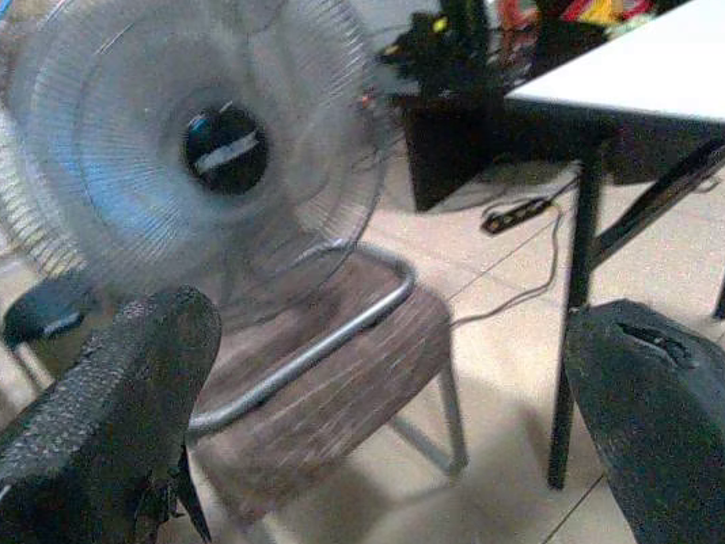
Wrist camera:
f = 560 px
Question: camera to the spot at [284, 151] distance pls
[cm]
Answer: 56.8

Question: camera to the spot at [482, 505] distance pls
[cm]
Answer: 86.6

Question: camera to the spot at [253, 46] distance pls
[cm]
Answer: 53.3

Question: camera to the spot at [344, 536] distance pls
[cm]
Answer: 87.9

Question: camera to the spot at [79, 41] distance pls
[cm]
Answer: 46.9

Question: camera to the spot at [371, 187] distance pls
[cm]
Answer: 66.3

